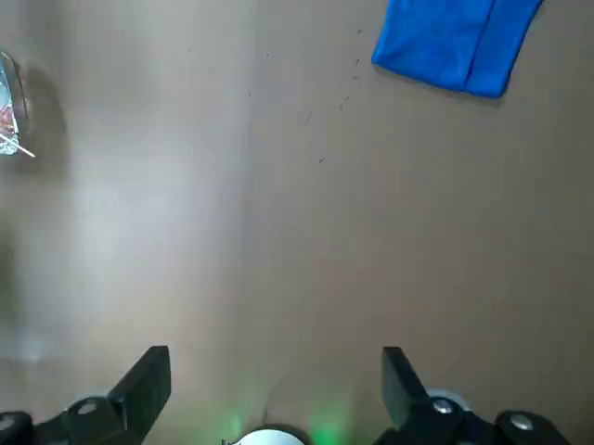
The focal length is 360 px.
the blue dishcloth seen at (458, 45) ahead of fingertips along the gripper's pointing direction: 0.316m
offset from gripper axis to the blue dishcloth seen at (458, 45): right: 0.206m; up: 0.240m
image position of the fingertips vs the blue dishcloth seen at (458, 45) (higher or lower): lower
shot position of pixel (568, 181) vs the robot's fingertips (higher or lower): higher
